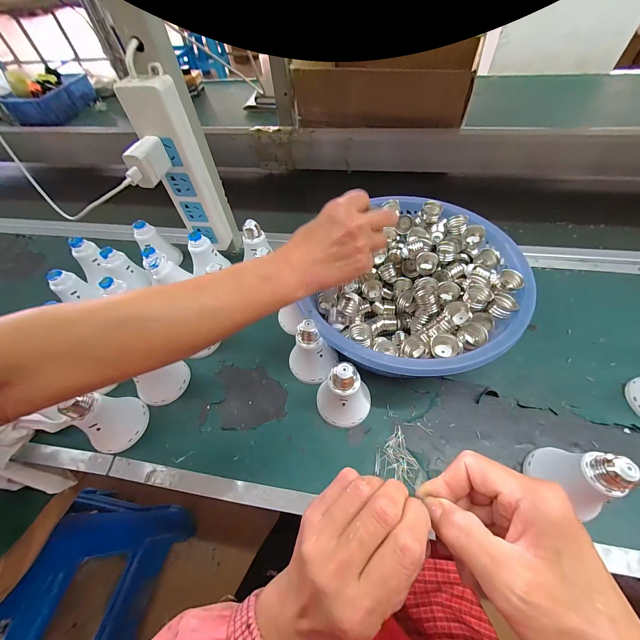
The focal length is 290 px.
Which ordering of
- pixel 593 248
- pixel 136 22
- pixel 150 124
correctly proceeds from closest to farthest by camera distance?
pixel 136 22, pixel 150 124, pixel 593 248

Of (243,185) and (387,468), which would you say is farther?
(243,185)

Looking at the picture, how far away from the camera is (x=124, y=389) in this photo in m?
0.39

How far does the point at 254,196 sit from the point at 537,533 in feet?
2.57

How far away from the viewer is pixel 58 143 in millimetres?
654

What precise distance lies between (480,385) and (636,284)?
0.32m

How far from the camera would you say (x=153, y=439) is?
34.7cm

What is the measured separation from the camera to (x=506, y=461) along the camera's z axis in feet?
1.03

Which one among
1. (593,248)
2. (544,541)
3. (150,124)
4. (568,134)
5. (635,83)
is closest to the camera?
(544,541)

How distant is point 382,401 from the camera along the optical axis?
357mm

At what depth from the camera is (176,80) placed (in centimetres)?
33.0

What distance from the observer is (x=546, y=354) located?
14.85 inches

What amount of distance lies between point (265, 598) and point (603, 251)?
0.66 m

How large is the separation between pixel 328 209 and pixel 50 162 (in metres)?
0.76

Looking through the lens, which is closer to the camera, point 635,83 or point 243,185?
point 243,185

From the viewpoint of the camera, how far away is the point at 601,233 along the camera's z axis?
0.50 m

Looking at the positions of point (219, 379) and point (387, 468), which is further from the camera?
point (219, 379)

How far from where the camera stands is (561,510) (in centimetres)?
16.0

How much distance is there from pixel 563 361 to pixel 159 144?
57.5 cm

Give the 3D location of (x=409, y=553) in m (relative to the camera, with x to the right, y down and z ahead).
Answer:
(0.050, 0.131, 0.162)

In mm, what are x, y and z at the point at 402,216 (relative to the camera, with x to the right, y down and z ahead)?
(123, -154, 430)

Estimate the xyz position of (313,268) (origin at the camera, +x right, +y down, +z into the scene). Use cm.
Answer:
(-0.6, -4.7, 26.0)

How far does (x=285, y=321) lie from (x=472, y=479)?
0.972 feet
